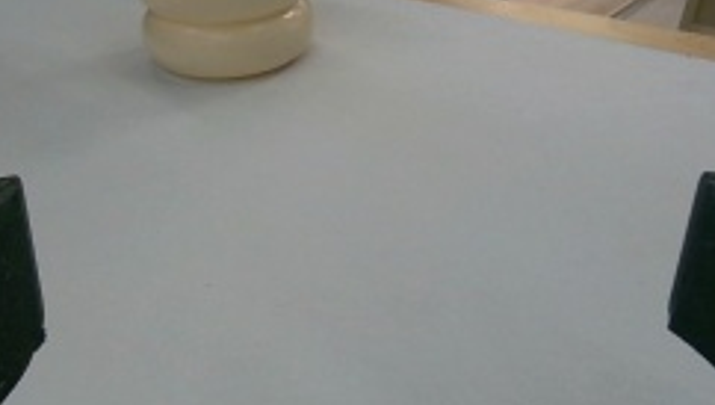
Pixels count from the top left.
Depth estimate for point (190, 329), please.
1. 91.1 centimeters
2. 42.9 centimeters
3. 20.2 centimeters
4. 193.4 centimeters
3.
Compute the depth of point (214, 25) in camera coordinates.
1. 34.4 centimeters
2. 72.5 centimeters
1.
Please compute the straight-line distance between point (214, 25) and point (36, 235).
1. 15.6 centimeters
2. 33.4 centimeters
1.
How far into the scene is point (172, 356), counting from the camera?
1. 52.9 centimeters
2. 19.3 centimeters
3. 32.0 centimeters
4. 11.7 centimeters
2.
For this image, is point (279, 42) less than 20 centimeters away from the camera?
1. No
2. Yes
1.
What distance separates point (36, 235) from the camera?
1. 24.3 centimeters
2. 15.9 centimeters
1.
